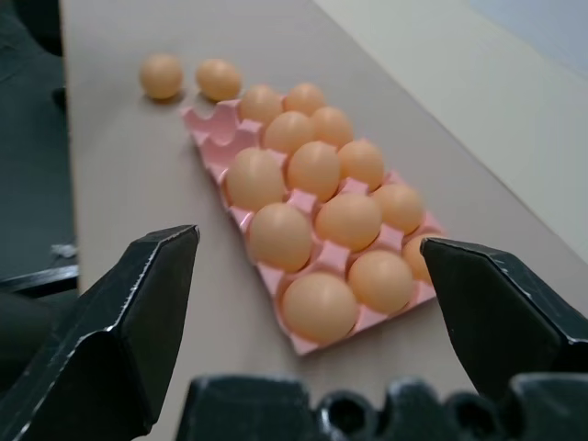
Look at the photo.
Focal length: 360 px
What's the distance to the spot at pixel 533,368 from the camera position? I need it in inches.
From the look of it, the spot at pixel 533,368 is 2.4 inches from the camera.
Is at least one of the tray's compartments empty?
Yes, at least one compartment of the tray is empty.
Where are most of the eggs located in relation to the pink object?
In the pink tray
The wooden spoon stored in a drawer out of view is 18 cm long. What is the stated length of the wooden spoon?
The wooden spoon is stated to be 18 cm long.
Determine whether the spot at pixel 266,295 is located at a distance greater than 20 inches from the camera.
no
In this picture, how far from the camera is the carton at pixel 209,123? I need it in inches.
From the lens, the carton at pixel 209,123 is about 12.7 inches away.
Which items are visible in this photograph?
The photograph shows brown eggs, a pink egg tray, a pale tabletop and the dark jaws of a gripper.
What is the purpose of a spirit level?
A spirit level is used to check whether a surface is perfectly horizontal or vertical.
